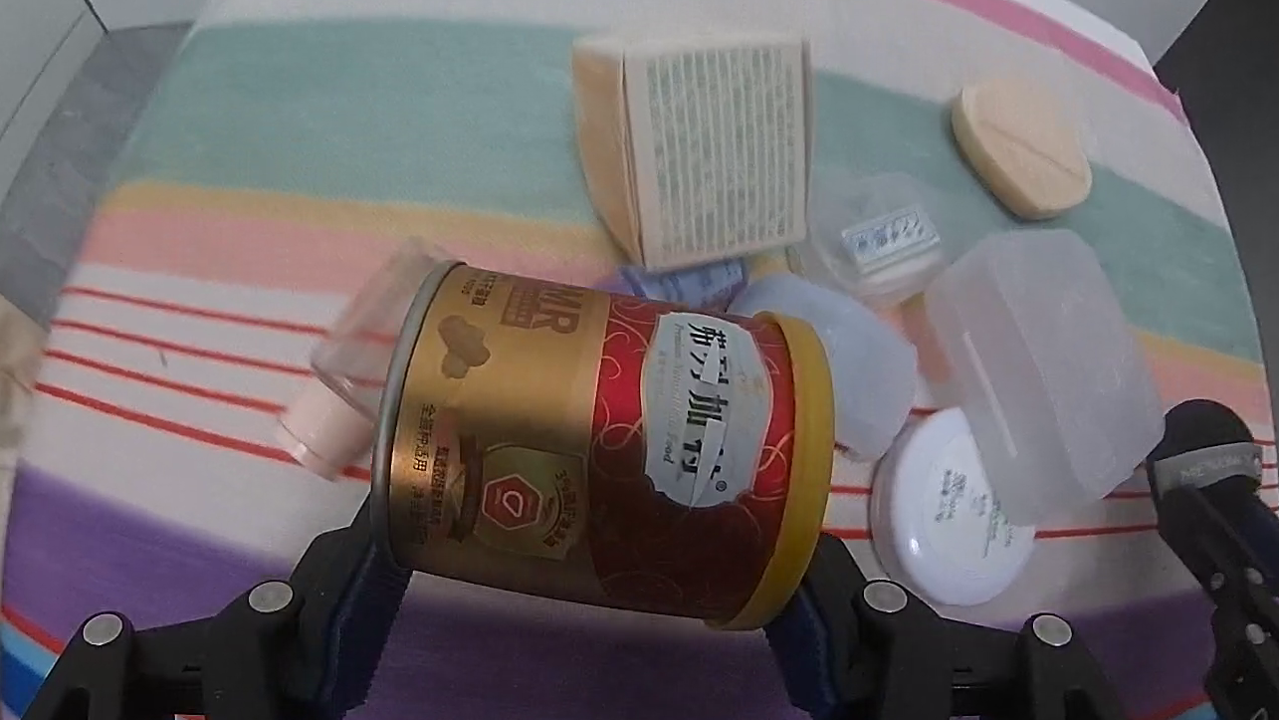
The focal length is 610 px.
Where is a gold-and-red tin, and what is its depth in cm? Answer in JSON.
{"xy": [602, 445], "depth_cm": 8.0}
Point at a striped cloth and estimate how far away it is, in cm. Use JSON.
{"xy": [418, 108], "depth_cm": 19.0}
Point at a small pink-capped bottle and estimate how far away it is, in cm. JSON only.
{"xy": [349, 375], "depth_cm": 13.8}
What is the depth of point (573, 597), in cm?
8.8
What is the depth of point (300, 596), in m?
0.07
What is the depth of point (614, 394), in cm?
8.1
